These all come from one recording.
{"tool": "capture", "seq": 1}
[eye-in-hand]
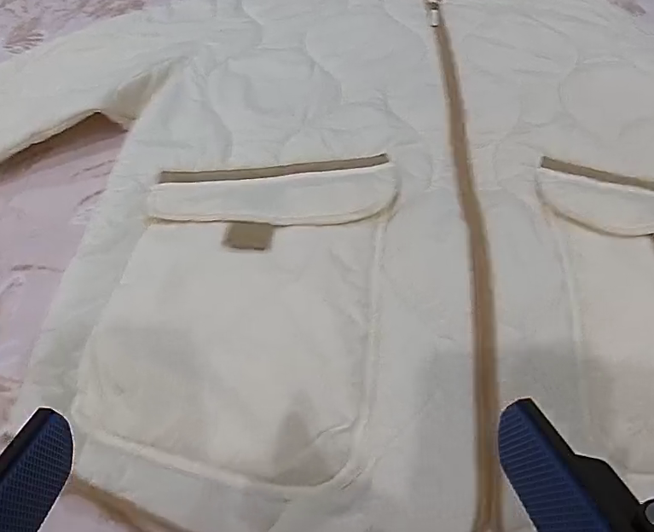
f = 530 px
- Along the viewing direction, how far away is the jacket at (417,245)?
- 304 mm
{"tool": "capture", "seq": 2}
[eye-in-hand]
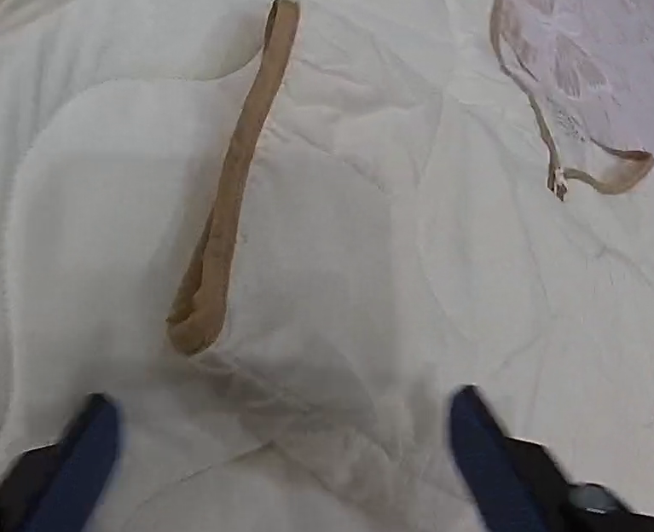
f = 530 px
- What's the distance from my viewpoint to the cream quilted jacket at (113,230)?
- 133 mm
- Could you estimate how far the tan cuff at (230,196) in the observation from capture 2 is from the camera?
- 147 mm
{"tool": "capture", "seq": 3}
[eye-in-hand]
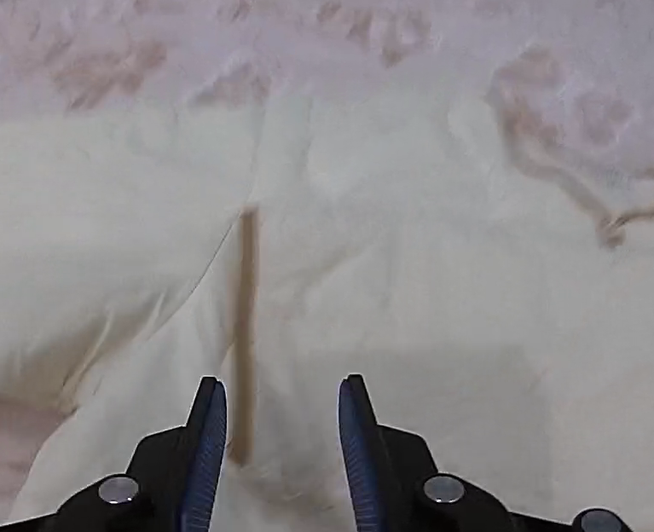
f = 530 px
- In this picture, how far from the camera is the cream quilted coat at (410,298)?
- 246 mm
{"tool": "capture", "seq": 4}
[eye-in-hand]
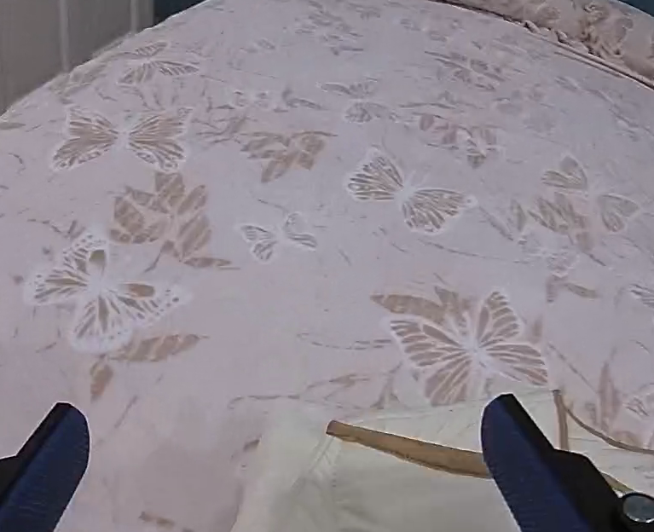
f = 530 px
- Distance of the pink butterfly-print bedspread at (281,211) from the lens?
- 457 mm
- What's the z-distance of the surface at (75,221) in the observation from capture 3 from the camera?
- 235 mm
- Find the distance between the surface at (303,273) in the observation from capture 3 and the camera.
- 242 mm
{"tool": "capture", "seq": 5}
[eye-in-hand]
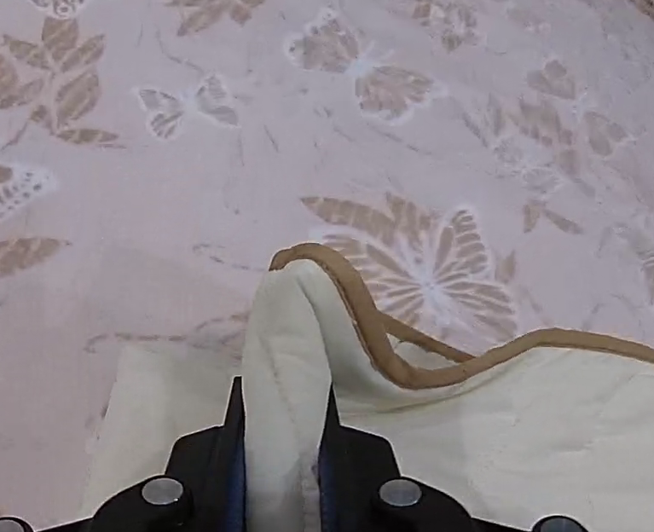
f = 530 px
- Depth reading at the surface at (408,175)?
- 342 mm
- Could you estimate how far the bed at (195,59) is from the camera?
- 331 mm
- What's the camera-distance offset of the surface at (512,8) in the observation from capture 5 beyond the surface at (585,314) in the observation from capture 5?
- 261 mm
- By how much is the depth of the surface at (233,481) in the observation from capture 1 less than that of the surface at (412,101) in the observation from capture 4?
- 458 mm
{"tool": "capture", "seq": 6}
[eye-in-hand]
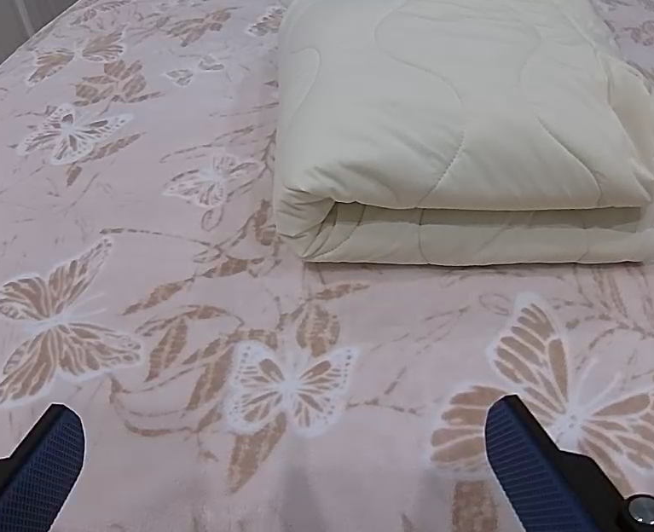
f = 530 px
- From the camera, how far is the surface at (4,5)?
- 1204 mm
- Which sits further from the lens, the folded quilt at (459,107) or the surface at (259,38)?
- The surface at (259,38)
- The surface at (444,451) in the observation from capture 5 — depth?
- 223 mm
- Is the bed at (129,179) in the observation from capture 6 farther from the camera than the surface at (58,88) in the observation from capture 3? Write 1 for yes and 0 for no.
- 1
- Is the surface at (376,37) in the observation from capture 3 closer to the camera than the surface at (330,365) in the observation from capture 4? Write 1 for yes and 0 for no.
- 0
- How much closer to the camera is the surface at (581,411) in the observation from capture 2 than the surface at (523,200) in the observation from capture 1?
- 84 mm
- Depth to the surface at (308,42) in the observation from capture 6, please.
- 347 mm
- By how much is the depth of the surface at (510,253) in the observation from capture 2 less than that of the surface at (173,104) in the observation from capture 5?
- 69 mm
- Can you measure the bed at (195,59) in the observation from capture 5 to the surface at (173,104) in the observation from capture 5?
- 51 mm
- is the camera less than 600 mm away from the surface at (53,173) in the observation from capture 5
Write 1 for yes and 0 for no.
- 1
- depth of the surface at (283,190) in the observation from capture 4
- 479 mm
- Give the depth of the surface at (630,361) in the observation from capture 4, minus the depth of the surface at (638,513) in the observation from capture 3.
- 211 mm
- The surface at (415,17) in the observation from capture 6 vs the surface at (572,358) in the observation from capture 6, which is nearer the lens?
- The surface at (572,358) in the observation from capture 6
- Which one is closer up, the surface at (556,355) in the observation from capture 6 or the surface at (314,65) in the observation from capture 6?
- The surface at (556,355) in the observation from capture 6
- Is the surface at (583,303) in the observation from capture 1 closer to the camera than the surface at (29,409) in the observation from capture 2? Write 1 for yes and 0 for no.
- 0
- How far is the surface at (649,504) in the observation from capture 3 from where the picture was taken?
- 193 mm
